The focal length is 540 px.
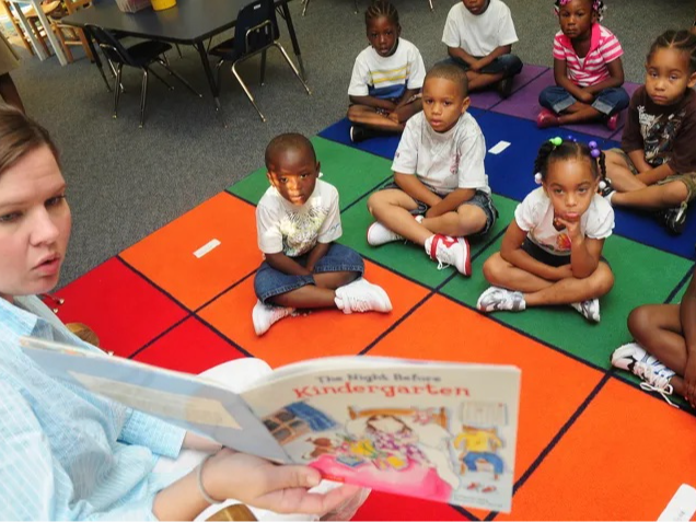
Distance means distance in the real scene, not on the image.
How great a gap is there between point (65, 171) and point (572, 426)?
339cm

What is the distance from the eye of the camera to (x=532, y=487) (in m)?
1.45

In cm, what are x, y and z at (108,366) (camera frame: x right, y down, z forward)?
(-30, 13, 67)

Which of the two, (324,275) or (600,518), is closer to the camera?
(600,518)

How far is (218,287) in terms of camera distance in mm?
2331

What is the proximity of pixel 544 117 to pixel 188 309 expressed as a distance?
83.3 inches

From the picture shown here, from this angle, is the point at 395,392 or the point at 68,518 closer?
the point at 395,392

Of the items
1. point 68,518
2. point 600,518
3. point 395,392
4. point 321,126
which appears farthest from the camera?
point 321,126

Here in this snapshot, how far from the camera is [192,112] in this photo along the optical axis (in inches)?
158

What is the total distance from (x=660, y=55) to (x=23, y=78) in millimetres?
5530

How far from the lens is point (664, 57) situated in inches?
83.6

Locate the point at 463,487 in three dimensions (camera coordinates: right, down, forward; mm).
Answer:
(163, 320, 763)

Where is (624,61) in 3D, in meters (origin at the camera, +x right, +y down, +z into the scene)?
(1.78, -1.28, 3.47)

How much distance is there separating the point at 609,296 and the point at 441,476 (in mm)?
1471

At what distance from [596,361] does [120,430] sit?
1430 mm

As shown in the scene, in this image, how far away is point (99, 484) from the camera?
2.95ft

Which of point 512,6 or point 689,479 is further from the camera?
point 512,6

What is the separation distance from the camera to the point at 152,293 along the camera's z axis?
236 centimetres

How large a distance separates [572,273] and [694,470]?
0.70m

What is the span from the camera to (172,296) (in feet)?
7.64

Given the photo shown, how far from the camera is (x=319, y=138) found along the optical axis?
131 inches

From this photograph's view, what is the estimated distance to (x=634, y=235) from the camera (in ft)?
7.31

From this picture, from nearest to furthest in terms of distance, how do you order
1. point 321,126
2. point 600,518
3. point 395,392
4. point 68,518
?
point 395,392 → point 68,518 → point 600,518 → point 321,126
